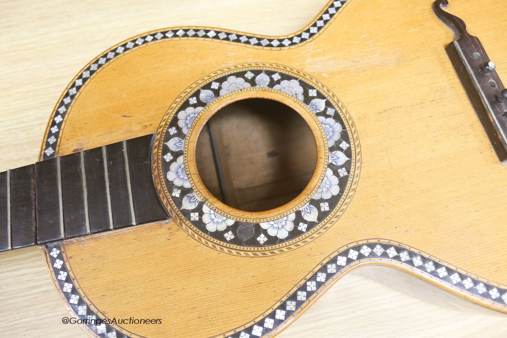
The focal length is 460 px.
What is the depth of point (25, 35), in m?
0.393
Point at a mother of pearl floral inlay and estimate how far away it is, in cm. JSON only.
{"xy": [279, 224], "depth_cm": 28.8}
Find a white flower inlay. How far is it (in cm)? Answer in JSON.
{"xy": [280, 226], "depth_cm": 28.8}
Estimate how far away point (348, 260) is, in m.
0.286
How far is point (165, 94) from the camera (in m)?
0.313
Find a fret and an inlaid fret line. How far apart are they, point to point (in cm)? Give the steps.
Fret: at (143, 180), depth ≈ 29.5 cm
Inlaid fret line: at (129, 184), depth ≈ 29.5 cm
Difference in the image plane ≈ 0.9 cm
Depth difference = 29.5 - 29.5 = 0.0 cm
Straight-line distance = √(difference in the image plane² + depth difference²) = √(0.9² + 0.0²) = 0.9 cm
